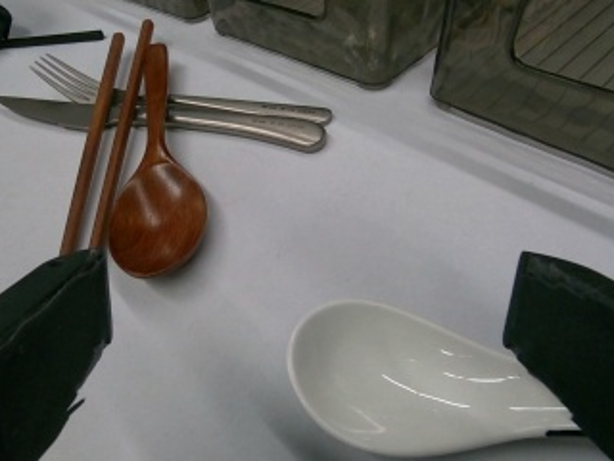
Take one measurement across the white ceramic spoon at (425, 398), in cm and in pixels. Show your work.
Real span ≈ 6.4 cm
Edges: (290, 342), (520, 437)
Span in pixels = sqrt((520 - 290)^2 + (437 - 342)^2) = 249 px
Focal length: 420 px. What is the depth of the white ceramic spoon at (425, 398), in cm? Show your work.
Distance = focal length * real span / span in pixels = 420 * 6.4 / 249 = 10.8 cm
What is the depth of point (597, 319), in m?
0.066
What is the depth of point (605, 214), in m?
0.151
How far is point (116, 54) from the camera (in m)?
0.280
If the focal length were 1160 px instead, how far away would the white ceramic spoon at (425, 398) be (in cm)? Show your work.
Distance = focal length * real span / span in pixels = 1160 * 6.4 / 249 = 29.8 cm
